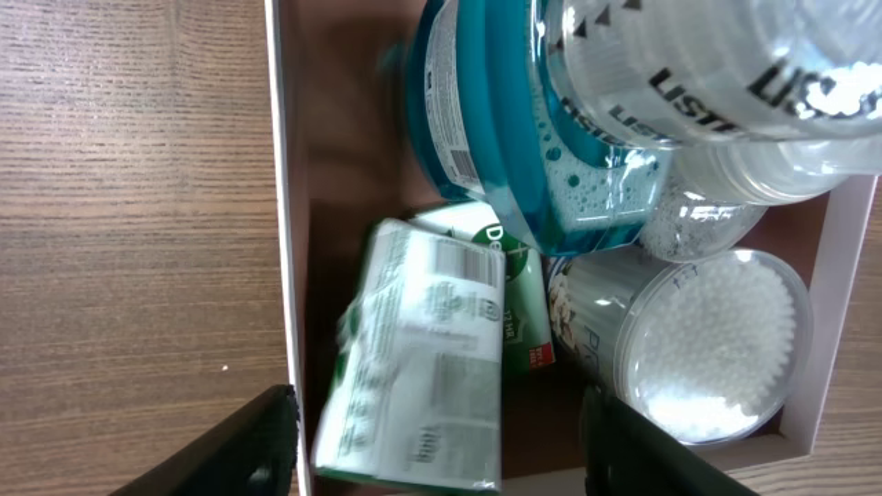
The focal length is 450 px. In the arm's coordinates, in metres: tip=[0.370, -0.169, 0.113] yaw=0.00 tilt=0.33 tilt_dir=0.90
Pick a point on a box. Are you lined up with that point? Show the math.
Box: at (368, 186)
Where the gripper would land: (401, 309)
Offset right in the picture ~ -0.008 m
Offset up in the picture ~ 0.038 m
Picture right, in the arm's axes = (cos(yaw), sin(yaw)) = (cos(0.00), sin(0.00)) = (1.000, 0.000)
Picture up, in the arm's axes = (-sin(yaw), cos(yaw)) = (0.000, 1.000)
Move = offset right * picture right + offset up * picture up = -0.008 * (1.000, 0.000) + 0.038 * (0.000, 1.000) = (-0.008, 0.038) m
Target = tip + move = (0.370, -0.169) + (-0.008, 0.038) = (0.362, -0.131) m
Length of the move = sqrt((-0.008)**2 + 0.038**2) = 0.039 m
Lined up (within 0.02 m)? 0.039 >= 0.02, so no
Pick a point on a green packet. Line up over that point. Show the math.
Green packet: at (466, 221)
Where the gripper would land: (401, 309)
Offset right in the picture ~ 0.033 m
Offset up in the picture ~ 0.025 m
Picture right, in the arm's axes = (cos(yaw), sin(yaw)) = (cos(0.00), sin(0.00)) = (1.000, 0.000)
Picture up, in the arm's axes = (-sin(yaw), cos(yaw)) = (0.000, 1.000)
Move = offset right * picture right + offset up * picture up = 0.033 * (1.000, 0.000) + 0.025 * (0.000, 1.000) = (0.033, 0.025) m
Target = tip + move = (0.370, -0.169) + (0.033, 0.025) = (0.403, -0.144) m
Length of the move = sqrt(0.033**2 + 0.025**2) = 0.041 m
Already lined up (within 0.02 m)? 0.041 >= 0.02, so no
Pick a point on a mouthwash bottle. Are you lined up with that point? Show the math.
Mouthwash bottle: at (513, 152)
Where the gripper would land: (401, 309)
Offset right in the picture ~ 0.015 m
Offset up in the picture ~ 0.053 m
Picture right, in the arm's axes = (cos(yaw), sin(yaw)) = (cos(0.00), sin(0.00)) = (1.000, 0.000)
Picture up, in the arm's axes = (-sin(yaw), cos(yaw)) = (0.000, 1.000)
Move = offset right * picture right + offset up * picture up = 0.015 * (1.000, 0.000) + 0.053 * (0.000, 1.000) = (0.015, 0.053) m
Target = tip + move = (0.370, -0.169) + (0.015, 0.053) = (0.385, -0.116) m
Length of the move = sqrt(0.015**2 + 0.053**2) = 0.055 m
Lined up (within 0.02 m)? 0.055 >= 0.02, so no
